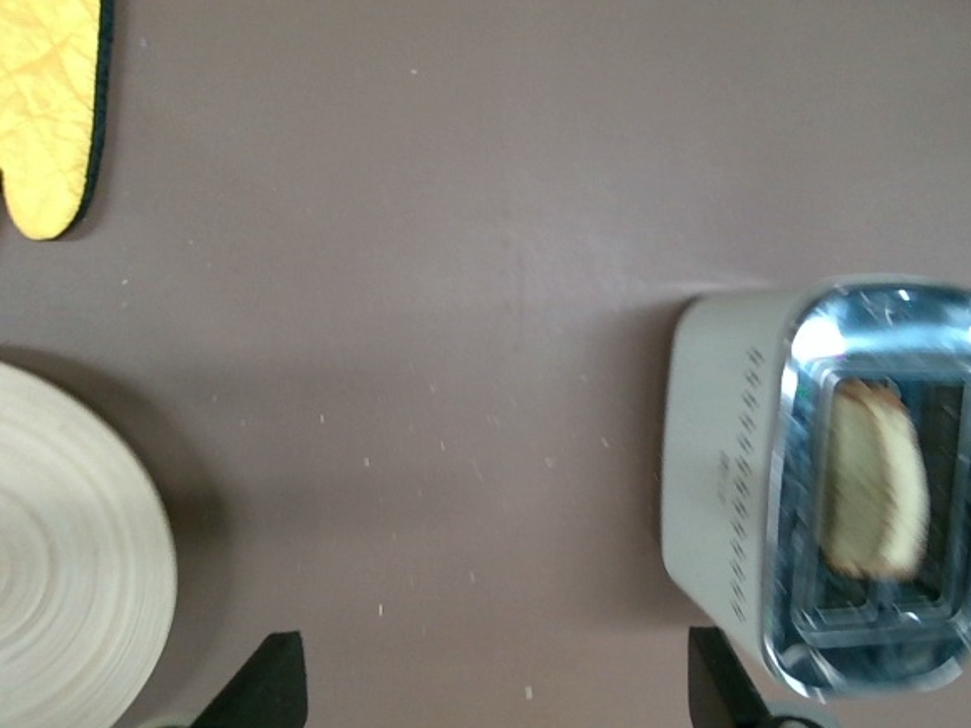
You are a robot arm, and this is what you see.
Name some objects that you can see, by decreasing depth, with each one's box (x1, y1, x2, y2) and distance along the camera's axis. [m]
yellow oven mitt: [0, 0, 112, 240]; 0.403 m
bread slice: [820, 381, 929, 580]; 0.343 m

